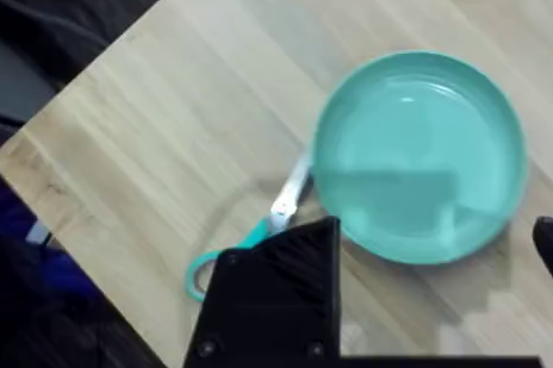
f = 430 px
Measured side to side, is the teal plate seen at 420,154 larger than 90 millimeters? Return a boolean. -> True
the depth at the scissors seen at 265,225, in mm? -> ~385 millimeters
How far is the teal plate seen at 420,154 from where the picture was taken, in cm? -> ~38.7 centimeters
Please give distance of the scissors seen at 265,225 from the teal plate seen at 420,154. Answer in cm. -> ~15.2 centimeters
